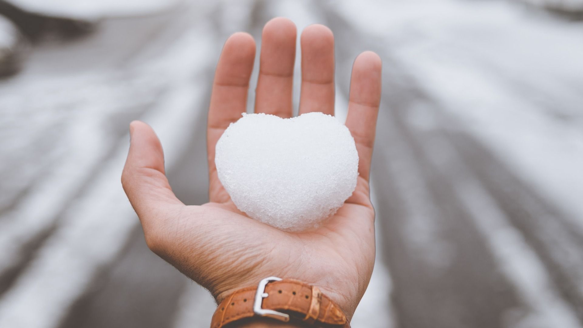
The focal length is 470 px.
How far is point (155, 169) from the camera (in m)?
0.31
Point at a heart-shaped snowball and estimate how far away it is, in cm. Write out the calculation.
Pixel: (288, 167)
Edge pixels: (214, 162), (357, 173)
Apparent size = sqrt((357 - 214)^2 + (173 - 162)^2) = 143 px
Actual size: about 9.6 cm
Distance = focal length * actual size / apparent size = 470 * 9.6 / 143 = 31.6 cm
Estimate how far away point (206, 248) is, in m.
0.27
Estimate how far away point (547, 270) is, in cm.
40.6
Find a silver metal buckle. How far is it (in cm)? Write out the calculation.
Pixel: (264, 295)
Edge pixels: (260, 281), (273, 318)
Apparent size = sqrt((273 - 260)^2 + (318 - 281)^2) = 39 px
Actual size: about 2.1 cm
Distance = focal length * actual size / apparent size = 470 * 2.1 / 39 = 25.3 cm
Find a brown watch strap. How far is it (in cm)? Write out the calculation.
Pixel: (283, 302)
Edge pixels: (218, 305), (337, 305)
Apparent size = 337 - 218 = 119 px
Actual size: about 6.5 cm
Distance = focal length * actual size / apparent size = 470 * 6.5 / 119 = 25.7 cm
